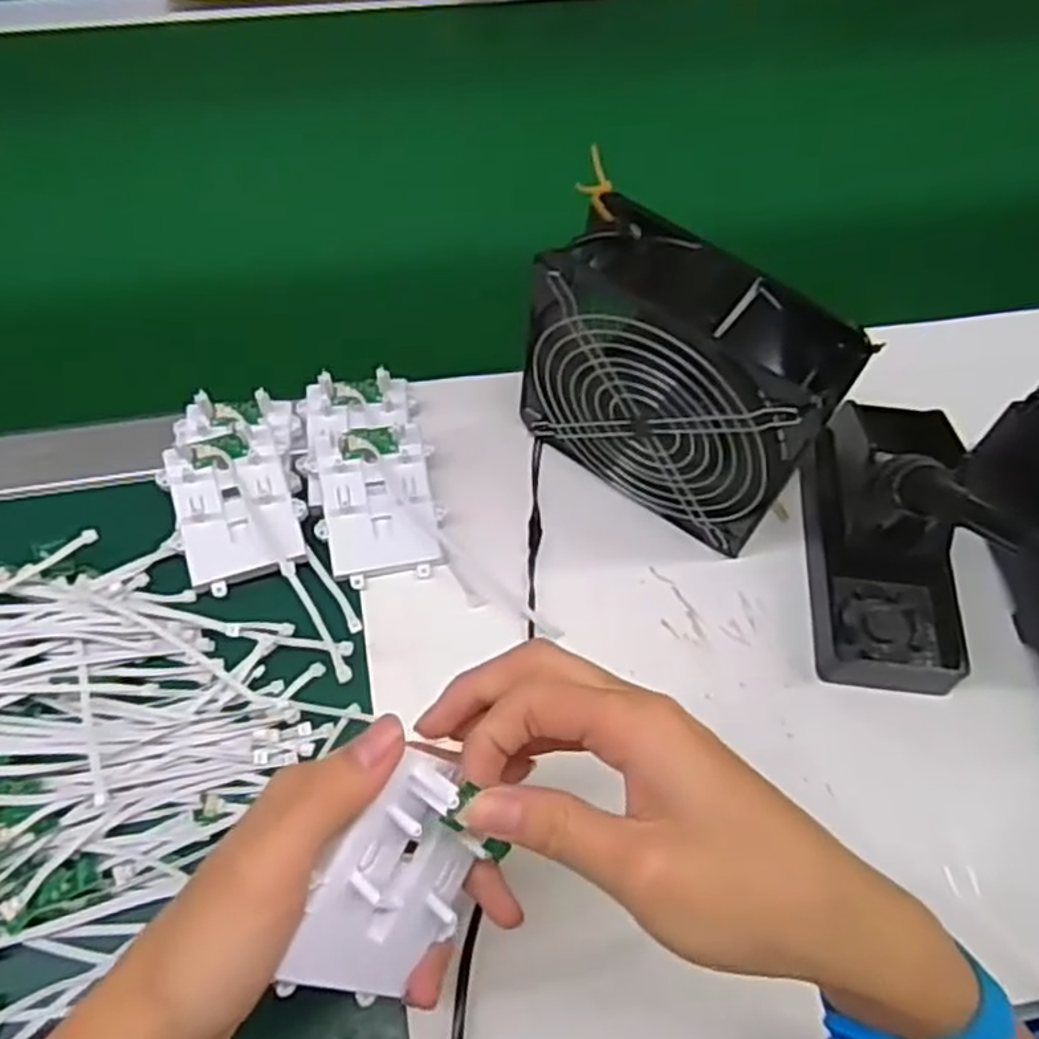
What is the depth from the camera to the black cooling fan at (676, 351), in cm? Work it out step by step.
Edge pixels: (535, 256), (818, 433)
Actual span parallel to the image plane ≈ 17.5 cm
Span in the image = √((818 − 535)² + (433 − 256)²) = 334 px
Focal length ≈ 870 px
Depth = focal length × actual span / span in the image = 870 × 17.5 / 334 = 45.6 cm
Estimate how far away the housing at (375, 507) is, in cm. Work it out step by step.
Edge pixels: (342, 437), (365, 578)
Actual span parallel to the image plane ≈ 8.0 cm
Span in the image = √((365 − 342)² + (578 − 437)²) = 143 px
Depth = focal length × actual span / span in the image = 870 × 8.0 / 143 = 48.7 cm
